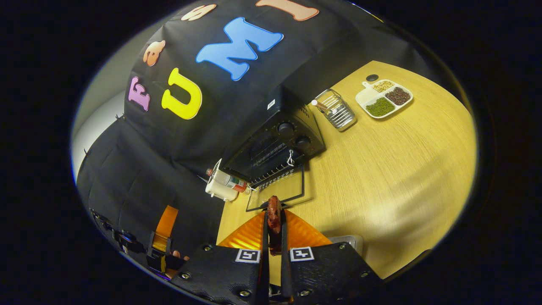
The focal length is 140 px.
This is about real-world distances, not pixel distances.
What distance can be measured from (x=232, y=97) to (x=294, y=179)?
52.3 cm

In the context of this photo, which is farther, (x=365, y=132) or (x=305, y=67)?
(x=305, y=67)

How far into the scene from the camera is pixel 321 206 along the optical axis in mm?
270

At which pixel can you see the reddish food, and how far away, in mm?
(273, 213), 106 mm

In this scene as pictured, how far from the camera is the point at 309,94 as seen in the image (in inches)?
21.14

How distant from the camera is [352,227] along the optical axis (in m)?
0.18

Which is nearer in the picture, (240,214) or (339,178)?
(339,178)

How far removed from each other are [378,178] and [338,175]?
10.0cm

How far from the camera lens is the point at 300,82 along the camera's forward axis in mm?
500

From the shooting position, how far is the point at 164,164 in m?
0.90

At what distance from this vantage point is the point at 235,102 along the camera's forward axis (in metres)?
0.61

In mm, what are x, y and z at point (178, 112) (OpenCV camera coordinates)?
(-579, -300, 649)

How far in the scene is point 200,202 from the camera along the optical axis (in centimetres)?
113.6

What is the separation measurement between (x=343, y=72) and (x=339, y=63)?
0.162 ft

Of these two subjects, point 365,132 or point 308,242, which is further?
point 365,132

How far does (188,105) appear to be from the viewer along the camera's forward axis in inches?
24.34

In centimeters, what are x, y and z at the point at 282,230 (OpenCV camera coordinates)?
(0.8, 6.7, 9.2)

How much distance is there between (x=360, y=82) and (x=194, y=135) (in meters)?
0.95

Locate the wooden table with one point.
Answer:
(394, 170)
